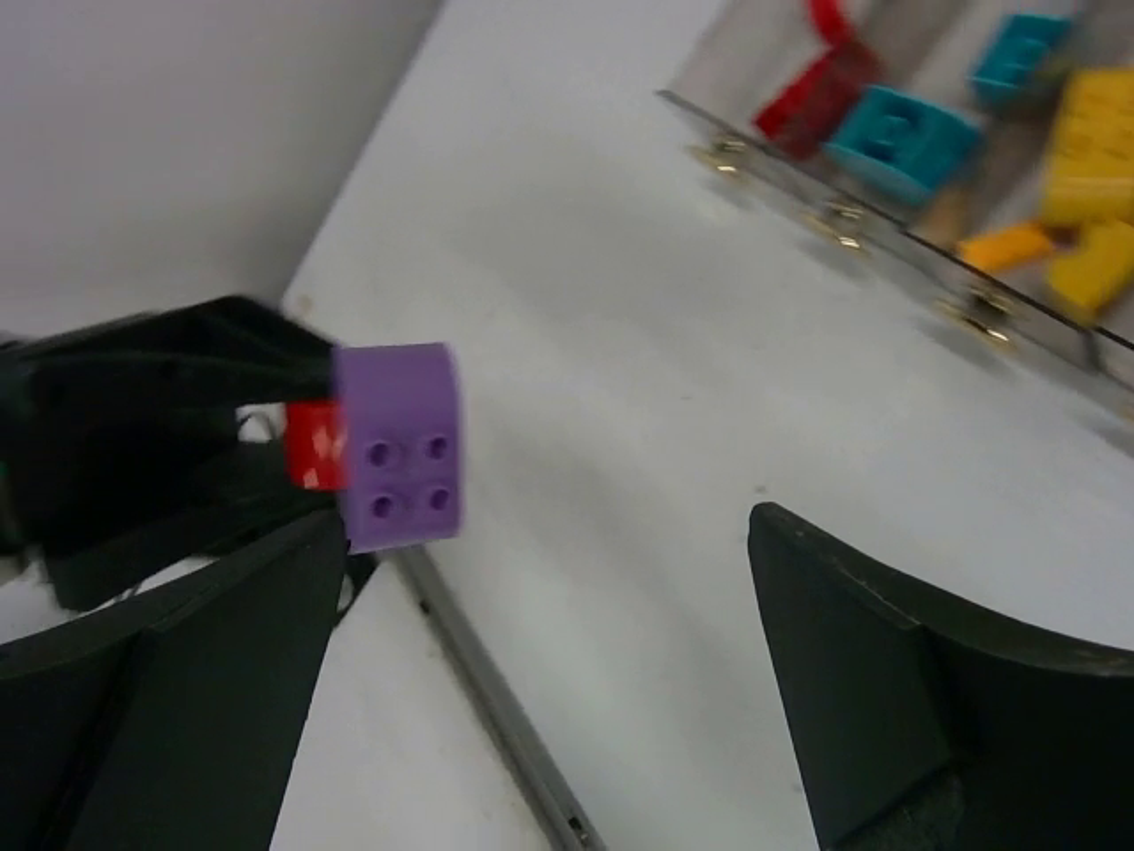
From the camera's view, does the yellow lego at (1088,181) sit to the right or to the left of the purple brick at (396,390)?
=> right
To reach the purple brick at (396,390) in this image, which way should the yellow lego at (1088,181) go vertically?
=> down
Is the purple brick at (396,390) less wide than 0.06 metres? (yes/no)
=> Yes
